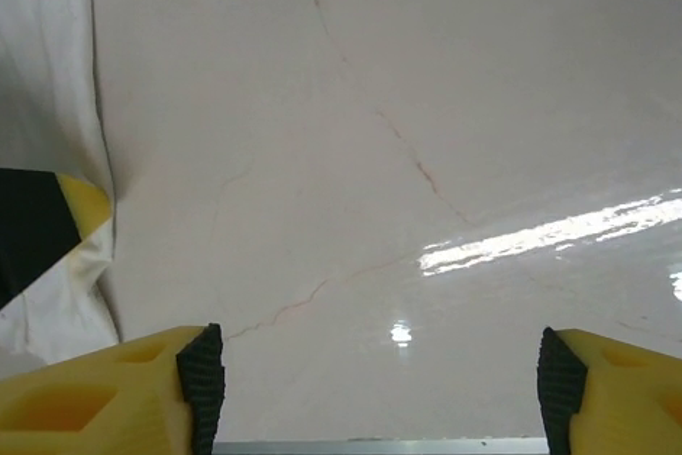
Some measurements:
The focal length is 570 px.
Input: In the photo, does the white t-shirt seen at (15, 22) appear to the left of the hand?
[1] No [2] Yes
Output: [2]
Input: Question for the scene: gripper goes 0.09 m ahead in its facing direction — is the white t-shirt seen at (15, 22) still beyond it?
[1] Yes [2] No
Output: [1]
